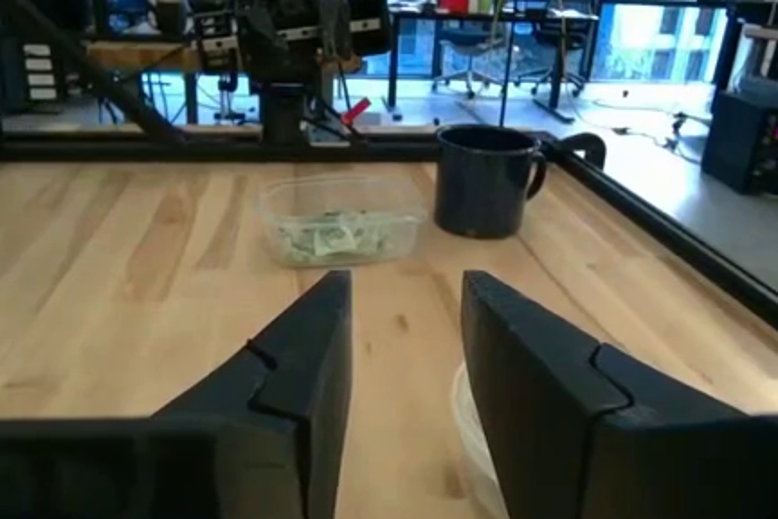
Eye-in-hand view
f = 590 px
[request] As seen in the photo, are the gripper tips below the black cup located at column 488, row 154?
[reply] Yes.
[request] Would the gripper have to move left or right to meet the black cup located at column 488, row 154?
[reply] Right.
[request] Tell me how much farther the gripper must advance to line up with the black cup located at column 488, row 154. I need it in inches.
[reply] Approx. 16.0 inches.
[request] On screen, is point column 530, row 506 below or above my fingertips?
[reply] Below.
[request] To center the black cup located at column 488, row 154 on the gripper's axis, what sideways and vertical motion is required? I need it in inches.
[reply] 3.9 inches right, then 3.5 inches down.
